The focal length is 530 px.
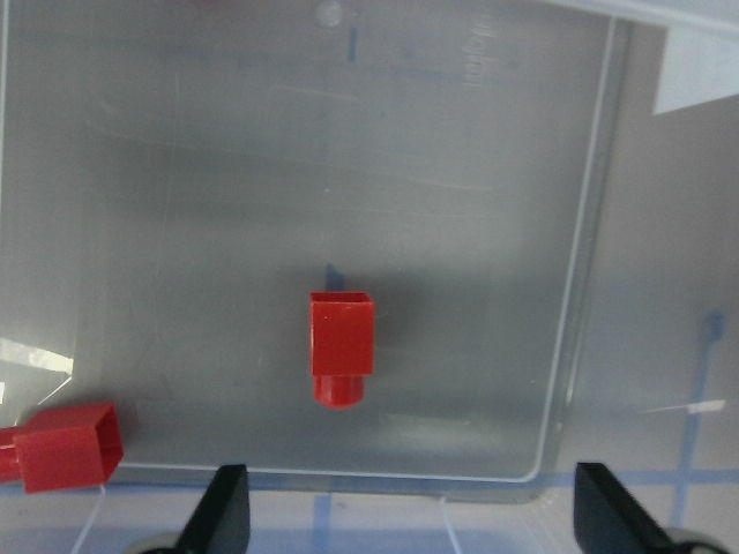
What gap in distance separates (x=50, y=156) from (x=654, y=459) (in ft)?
1.280

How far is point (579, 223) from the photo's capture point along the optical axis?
310 millimetres

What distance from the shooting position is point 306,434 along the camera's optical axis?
30.4 centimetres

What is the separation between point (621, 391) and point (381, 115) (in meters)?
0.221

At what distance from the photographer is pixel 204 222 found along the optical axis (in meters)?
0.279

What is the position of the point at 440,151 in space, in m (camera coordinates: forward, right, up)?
(0.292, 0.036, 0.068)

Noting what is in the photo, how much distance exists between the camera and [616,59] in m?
0.299

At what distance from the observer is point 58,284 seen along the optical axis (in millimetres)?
272

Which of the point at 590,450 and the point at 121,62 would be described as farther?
the point at 590,450

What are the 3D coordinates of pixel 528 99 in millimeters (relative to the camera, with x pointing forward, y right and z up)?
(296, 85, 98)

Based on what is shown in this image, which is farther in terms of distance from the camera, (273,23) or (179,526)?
(179,526)

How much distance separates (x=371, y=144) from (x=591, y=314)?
0.165 metres

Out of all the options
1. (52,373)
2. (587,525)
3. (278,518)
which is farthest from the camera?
(278,518)

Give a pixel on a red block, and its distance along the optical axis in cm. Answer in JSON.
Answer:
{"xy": [343, 364], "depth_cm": 26.1}

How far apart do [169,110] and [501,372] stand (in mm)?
232

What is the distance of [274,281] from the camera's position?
28.9 cm

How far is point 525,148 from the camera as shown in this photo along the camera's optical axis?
0.299 meters

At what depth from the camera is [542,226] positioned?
0.307 metres
